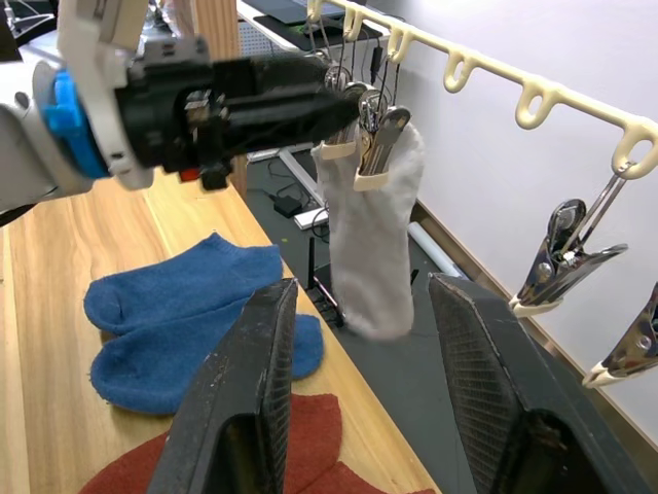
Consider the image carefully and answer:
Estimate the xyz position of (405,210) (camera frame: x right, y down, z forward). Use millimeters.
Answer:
(41, -20, 227)

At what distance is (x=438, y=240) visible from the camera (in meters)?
1.30

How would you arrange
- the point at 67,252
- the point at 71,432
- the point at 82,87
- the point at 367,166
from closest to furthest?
the point at 82,87, the point at 367,166, the point at 71,432, the point at 67,252

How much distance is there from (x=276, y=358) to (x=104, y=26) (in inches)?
5.62

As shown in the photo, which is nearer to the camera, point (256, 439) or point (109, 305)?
point (256, 439)

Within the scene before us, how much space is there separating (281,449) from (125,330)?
11.28 inches

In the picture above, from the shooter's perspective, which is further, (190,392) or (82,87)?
(82,87)

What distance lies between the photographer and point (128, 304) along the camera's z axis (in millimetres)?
338

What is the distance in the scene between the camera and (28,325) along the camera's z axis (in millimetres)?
325

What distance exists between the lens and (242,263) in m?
0.39

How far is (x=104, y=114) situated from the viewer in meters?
0.16

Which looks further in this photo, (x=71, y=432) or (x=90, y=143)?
(x=71, y=432)

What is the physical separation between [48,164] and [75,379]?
195 millimetres

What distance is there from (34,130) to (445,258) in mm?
1181

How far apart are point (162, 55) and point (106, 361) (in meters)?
0.22

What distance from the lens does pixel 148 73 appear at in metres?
0.17

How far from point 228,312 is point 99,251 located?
15.6 centimetres

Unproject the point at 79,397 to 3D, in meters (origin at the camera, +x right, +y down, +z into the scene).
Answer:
(-0.185, 0.111, 0.287)

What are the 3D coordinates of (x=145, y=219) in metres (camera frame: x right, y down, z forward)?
(-0.201, -0.028, 0.426)

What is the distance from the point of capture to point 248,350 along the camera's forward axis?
0.07 m

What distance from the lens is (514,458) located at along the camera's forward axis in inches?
2.46

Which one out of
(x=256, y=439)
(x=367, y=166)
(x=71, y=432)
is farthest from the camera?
(x=71, y=432)

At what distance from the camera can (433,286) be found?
10.3 cm
